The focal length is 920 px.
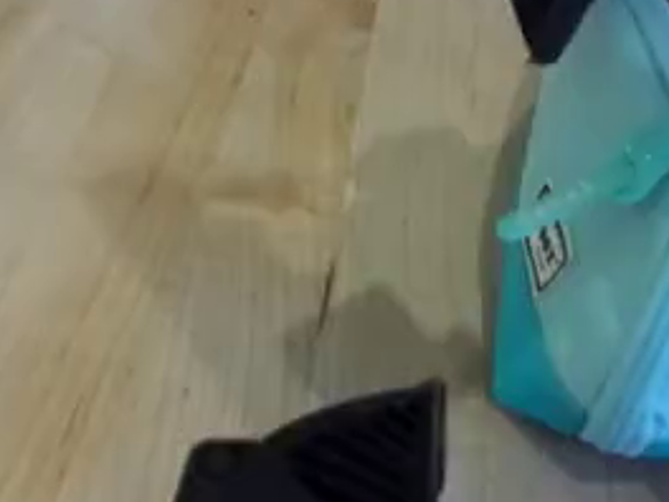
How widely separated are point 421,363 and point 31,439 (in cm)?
11.1

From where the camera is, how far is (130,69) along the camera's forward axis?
365mm

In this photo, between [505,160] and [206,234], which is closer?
[206,234]

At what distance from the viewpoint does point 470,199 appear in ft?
1.112

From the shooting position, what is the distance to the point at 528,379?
262mm

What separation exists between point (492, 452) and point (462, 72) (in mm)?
188

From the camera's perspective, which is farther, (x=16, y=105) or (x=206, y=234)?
(x=16, y=105)

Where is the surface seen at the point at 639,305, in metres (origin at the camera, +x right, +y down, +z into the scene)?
(0.078, 0.014, 0.228)

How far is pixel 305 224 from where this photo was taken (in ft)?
1.047

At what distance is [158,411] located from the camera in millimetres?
261

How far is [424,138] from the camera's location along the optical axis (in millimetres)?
360

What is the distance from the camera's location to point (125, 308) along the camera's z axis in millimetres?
285

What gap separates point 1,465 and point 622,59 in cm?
20.0

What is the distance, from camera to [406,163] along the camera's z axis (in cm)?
34.8

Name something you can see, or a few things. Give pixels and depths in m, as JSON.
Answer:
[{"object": "bag", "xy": [667, 216], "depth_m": 0.224}]

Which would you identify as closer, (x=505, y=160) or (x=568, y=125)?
(x=568, y=125)

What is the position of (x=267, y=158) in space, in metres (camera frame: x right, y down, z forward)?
(-0.023, -0.033, 0.340)

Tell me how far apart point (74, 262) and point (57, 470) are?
7.3 centimetres
